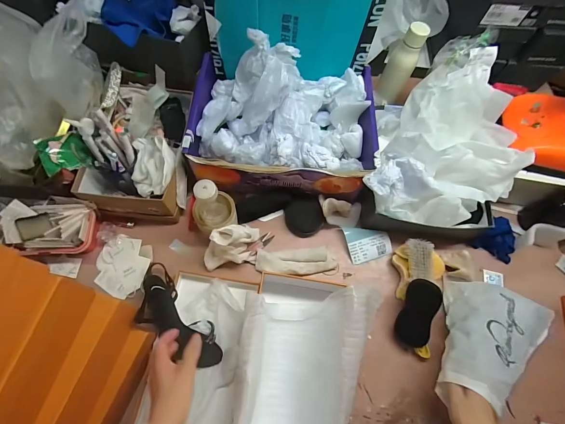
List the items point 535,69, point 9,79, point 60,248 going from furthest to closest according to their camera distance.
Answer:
1. point 535,69
2. point 60,248
3. point 9,79

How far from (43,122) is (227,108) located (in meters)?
0.362

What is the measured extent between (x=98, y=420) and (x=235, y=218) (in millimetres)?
405

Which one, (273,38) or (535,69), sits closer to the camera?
(273,38)

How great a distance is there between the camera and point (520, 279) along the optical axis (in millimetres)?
732

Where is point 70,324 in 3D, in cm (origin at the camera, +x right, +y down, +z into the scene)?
(-29.0, 15.3, 39.3)

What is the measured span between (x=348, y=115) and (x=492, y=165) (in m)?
0.316

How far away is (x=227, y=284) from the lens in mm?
603

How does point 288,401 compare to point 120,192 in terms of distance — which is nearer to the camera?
point 288,401

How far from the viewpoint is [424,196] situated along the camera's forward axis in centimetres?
63.9

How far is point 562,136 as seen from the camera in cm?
60.2

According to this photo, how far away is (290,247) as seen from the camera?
0.665m

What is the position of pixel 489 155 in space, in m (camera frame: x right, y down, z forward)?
(0.415, -0.114, 0.579)

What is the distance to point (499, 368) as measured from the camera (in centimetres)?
45.7

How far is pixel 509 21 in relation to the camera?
708mm

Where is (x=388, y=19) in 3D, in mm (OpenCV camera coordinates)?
(288, -521, 780)

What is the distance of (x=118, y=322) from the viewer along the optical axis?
1.466 feet

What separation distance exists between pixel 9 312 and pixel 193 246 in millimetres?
359

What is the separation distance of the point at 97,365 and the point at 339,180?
0.528 meters

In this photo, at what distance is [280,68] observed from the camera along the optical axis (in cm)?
55.5

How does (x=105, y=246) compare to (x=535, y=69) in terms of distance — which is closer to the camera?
(x=105, y=246)

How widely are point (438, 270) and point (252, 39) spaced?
63.1 cm

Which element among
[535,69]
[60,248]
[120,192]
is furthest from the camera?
[535,69]
